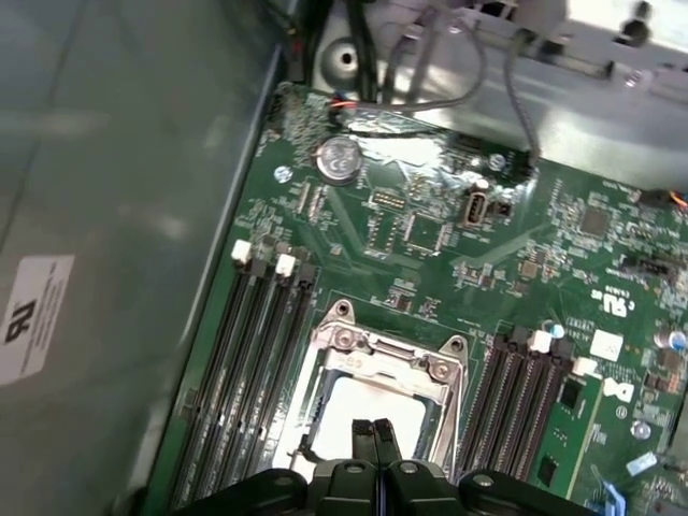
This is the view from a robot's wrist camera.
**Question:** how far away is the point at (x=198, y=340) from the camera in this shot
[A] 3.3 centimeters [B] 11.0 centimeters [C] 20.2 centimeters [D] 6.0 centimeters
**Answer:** [C]

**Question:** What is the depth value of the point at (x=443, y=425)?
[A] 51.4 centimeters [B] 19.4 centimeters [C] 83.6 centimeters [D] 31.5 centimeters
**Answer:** [B]

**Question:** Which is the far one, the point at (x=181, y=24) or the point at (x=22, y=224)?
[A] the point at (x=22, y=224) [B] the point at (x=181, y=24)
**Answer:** [B]

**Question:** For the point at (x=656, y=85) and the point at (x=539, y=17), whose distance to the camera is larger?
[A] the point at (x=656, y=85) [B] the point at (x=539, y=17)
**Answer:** [A]

